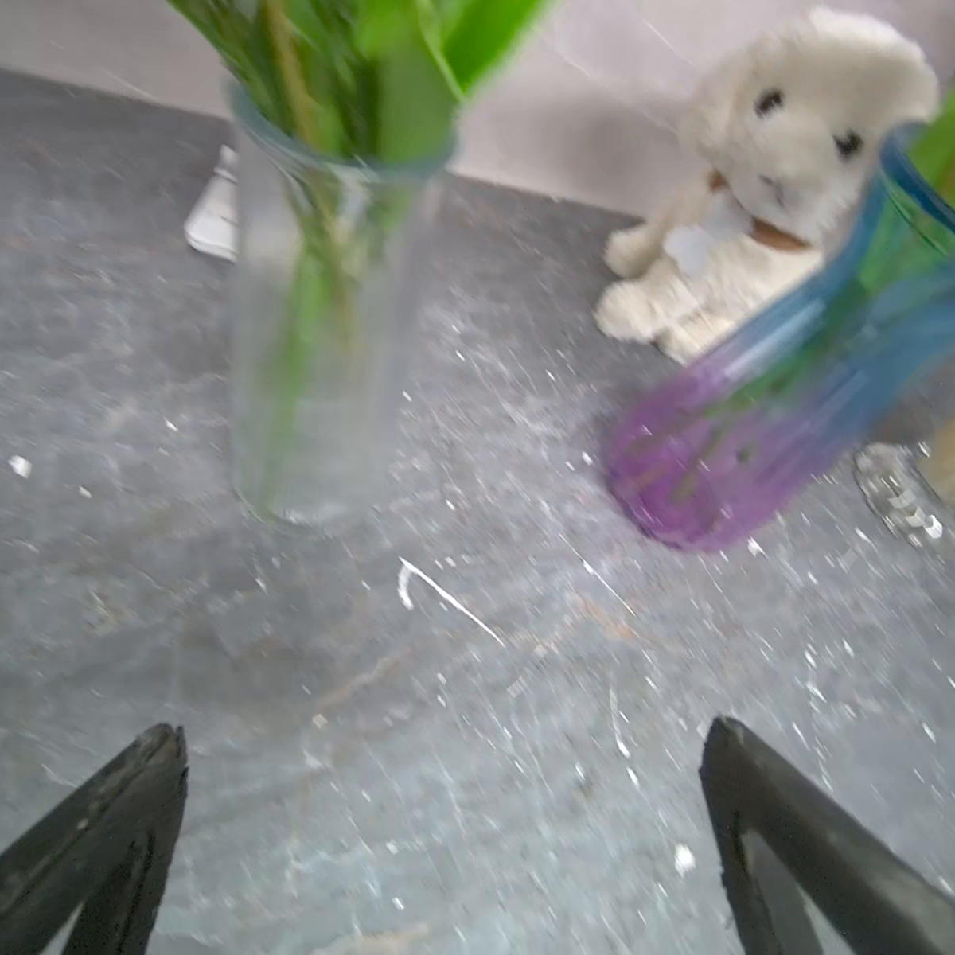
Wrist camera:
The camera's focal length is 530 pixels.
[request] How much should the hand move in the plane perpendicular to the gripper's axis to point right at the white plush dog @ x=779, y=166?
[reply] 20.4 cm to the right and 8.9 cm up, roughly.
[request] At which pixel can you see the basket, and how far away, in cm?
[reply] I don't see any basket in this image.
